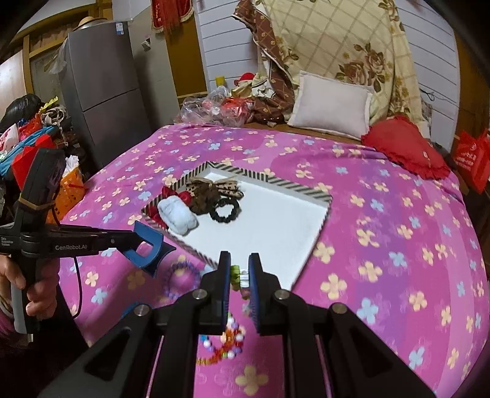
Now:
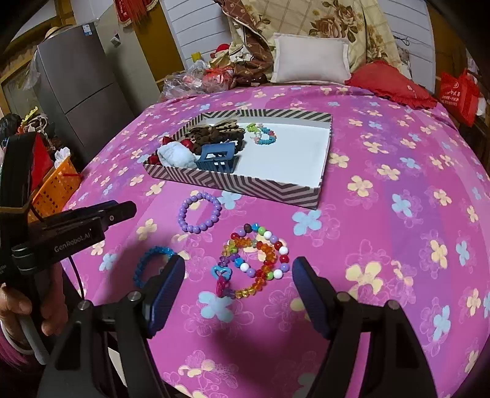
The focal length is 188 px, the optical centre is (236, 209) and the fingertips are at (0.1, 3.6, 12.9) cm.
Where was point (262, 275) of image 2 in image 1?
[218, 354]
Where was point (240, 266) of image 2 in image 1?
[204, 342]
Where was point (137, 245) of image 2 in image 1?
[126, 292]
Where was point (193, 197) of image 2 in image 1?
[179, 263]
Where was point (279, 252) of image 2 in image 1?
[235, 338]
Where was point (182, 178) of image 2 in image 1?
[173, 240]
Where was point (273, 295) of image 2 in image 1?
[224, 368]
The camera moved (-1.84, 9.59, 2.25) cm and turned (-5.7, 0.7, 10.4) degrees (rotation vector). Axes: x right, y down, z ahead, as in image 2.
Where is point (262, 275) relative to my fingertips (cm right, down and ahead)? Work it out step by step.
Match in image 1: (218, 354)
Lens distortion: too large to triangulate
Depth by eye ≈ 17.3 cm
Right of the camera ≈ 2.5 cm
Down from the camera ≈ 6.4 cm
From the fingertips = (right, down, depth) - fingertips = (2.5, 6.4, 17.3) - (0.1, 3.6, 12.9) = (2.4, 2.8, 4.4) cm
Would the fingertips close on that exact spot? no
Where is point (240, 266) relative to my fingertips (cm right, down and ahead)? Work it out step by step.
Match in image 1: (204, 342)
Lens distortion: too large to triangulate
Depth by eye ≈ 18.8 cm
Right of the camera = (x - centre x) × depth / focal length = (240 - 236) × 18.8 / 188 = 0.4 cm
Down from the camera = (y - centre y) × depth / focal length = (266 - 209) × 18.8 / 188 = 5.7 cm
From the fingertips = (right, down, depth) - fingertips = (0.4, 5.7, 18.8) - (0.1, 3.6, 12.9) = (0.3, 2.1, 5.9) cm
Would the fingertips close on that exact spot? no
